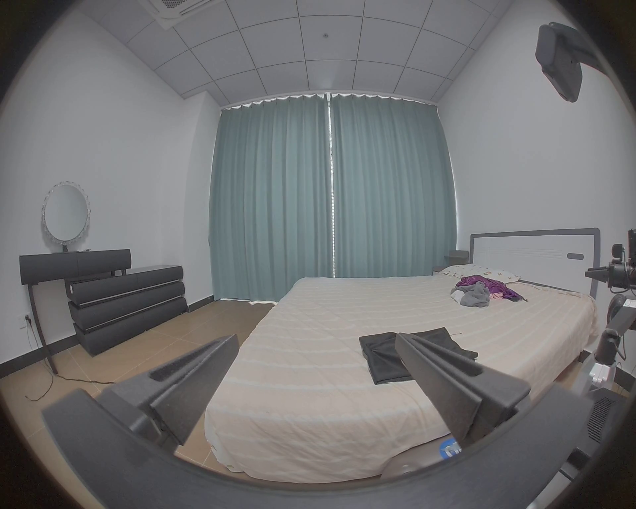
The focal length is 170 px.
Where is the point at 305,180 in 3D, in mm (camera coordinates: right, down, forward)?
(-140, -894, 1971)

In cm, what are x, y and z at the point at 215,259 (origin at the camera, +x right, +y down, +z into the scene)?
(-136.5, 6.1, 210.8)

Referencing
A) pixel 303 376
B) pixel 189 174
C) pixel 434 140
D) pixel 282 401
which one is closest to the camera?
pixel 282 401

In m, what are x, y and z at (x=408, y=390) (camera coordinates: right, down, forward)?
(0.209, 0.308, 0.298)

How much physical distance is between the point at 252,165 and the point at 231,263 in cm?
130.1

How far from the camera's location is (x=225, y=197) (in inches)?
80.86

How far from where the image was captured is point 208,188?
2007 millimetres

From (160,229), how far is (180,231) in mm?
358

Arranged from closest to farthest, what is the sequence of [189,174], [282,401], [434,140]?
[282,401], [189,174], [434,140]

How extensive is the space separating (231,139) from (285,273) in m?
2.037

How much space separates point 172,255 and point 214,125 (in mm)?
1921

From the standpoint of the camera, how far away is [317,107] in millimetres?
1886

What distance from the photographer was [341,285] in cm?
139.4

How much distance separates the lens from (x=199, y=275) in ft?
6.199

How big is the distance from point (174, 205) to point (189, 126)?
106.7 centimetres

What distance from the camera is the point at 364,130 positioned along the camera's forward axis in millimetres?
1878

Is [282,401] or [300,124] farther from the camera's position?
[300,124]

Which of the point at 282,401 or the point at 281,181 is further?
the point at 281,181

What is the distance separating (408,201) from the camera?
190.2 centimetres

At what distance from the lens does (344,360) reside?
435mm

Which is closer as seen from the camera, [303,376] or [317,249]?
[303,376]

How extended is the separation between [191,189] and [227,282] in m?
1.268

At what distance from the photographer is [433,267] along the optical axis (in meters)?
1.964
